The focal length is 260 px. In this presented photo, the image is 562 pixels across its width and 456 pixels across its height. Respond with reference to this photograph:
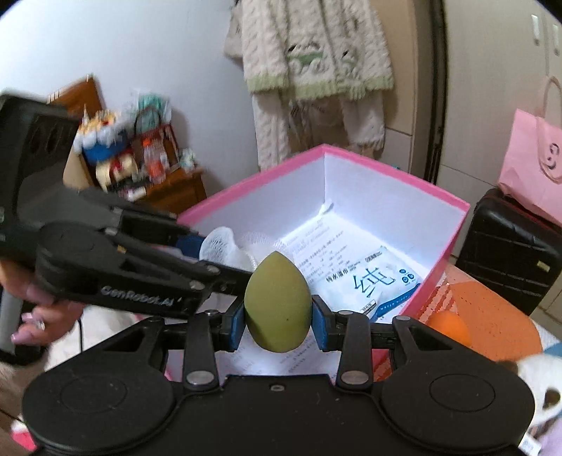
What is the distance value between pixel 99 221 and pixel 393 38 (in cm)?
112.6

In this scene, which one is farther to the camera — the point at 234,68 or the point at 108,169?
the point at 234,68

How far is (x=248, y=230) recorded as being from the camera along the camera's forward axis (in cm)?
31.2

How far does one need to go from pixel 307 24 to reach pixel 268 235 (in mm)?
720

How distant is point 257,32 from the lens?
1.893 feet

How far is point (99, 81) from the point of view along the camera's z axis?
81.8cm

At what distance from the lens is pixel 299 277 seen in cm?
13.2

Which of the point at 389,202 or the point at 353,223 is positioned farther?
the point at 353,223

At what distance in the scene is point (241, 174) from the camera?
5.016ft

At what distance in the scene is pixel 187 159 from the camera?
3.351ft

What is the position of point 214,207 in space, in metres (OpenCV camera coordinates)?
(-0.064, -0.037, 0.265)

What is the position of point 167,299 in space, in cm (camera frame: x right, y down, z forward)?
(-5.0, 2.5, 11.0)

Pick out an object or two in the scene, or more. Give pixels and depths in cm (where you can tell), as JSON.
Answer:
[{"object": "blue-and-white wipes pack", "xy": [379, 281], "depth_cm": 26.2}, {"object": "black case", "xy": [509, 242]}, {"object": "orange ball", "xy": [450, 324], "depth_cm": 19.9}, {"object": "knitted cardigan", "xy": [309, 49], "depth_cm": 64.1}, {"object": "olive-green egg-shaped sponge", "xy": [278, 303], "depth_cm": 12.4}, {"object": "white plush toy", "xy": [541, 379]}]

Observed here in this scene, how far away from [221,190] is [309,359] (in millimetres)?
1404

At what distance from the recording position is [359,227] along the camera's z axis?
0.355 m

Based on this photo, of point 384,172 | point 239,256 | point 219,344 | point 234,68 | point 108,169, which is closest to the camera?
point 219,344

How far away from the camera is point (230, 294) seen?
0.155 meters

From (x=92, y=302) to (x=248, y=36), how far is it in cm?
81.5
